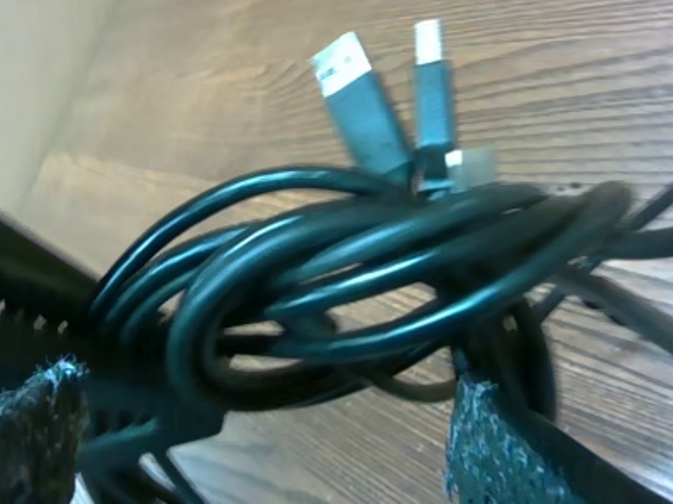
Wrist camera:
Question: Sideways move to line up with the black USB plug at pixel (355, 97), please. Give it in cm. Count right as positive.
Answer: 1.9

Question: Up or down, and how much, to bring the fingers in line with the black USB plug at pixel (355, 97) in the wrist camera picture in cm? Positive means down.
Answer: -3.8

